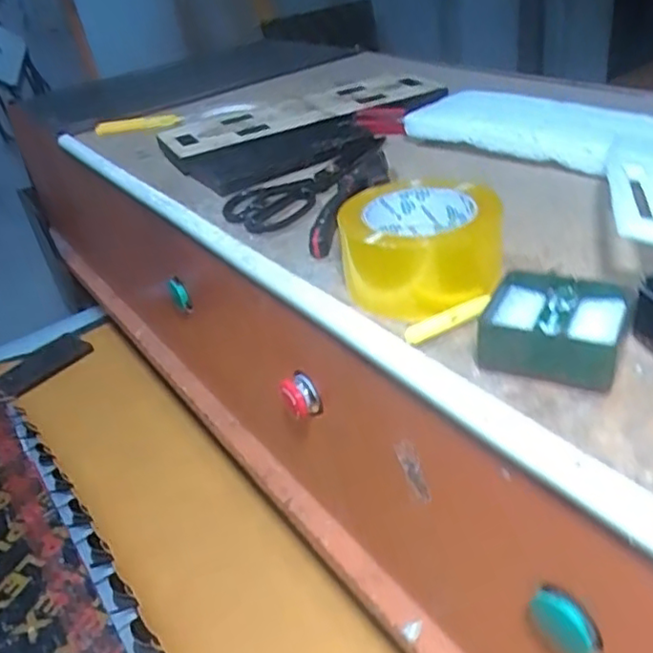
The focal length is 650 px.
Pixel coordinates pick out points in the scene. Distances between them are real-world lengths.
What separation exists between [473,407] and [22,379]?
90.7cm

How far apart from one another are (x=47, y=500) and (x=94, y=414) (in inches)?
6.23

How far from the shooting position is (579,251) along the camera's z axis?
491mm

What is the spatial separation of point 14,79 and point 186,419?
1272 mm

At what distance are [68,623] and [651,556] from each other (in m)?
0.648

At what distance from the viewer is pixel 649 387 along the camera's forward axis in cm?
35.5

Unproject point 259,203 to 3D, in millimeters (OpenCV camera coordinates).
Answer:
(-65, -118, 624)

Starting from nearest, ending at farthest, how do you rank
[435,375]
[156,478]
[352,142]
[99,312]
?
[435,375] < [352,142] < [156,478] < [99,312]

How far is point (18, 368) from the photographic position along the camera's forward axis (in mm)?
1069

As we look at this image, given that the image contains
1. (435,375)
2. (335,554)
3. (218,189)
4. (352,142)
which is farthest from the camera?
(352,142)

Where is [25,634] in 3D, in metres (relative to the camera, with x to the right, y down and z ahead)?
(-0.331, 0.338, 0.711)

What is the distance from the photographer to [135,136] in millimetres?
909

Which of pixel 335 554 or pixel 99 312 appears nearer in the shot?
pixel 335 554

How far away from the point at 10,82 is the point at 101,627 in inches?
58.87

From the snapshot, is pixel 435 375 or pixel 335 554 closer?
pixel 435 375

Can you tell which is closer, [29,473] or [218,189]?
[218,189]

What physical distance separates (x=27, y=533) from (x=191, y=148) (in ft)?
1.725

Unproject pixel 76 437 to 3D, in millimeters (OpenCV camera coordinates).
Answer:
(-371, 165, 963)

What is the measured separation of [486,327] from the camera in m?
0.374

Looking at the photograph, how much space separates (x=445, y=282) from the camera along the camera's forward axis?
0.436 meters

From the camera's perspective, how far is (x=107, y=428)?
958mm

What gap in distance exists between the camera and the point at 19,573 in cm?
77.9

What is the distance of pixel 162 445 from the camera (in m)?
0.879
